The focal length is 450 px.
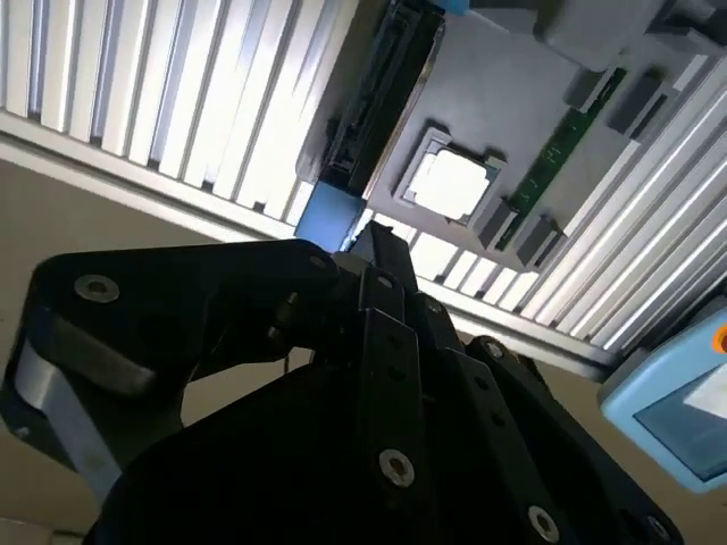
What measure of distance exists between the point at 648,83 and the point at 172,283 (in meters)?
0.305

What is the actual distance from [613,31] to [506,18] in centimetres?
12.9

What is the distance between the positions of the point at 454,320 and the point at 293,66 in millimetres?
242

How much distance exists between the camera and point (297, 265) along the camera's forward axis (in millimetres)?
108

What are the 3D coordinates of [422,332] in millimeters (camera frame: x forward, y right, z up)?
(115, 15, -16)

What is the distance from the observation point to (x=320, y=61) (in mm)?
286

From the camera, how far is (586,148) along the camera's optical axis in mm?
296

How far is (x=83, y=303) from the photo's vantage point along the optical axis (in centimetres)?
7.0

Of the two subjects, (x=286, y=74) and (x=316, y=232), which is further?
(x=286, y=74)

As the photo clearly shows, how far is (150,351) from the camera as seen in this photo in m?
0.069

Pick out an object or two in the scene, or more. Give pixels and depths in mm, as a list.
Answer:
- disk (379, 97): 154 mm
- narrow green circuit strip (562, 142): 296 mm
- tray (500, 102): 290 mm

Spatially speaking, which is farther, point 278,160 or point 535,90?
point 278,160

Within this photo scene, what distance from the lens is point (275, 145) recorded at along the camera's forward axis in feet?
1.038

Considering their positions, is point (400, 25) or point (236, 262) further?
point (400, 25)

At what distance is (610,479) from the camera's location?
0.286 feet

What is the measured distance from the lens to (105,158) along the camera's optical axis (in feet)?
1.057

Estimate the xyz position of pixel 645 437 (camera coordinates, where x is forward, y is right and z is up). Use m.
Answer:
(0.425, 0.272, -0.160)

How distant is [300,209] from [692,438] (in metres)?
0.434
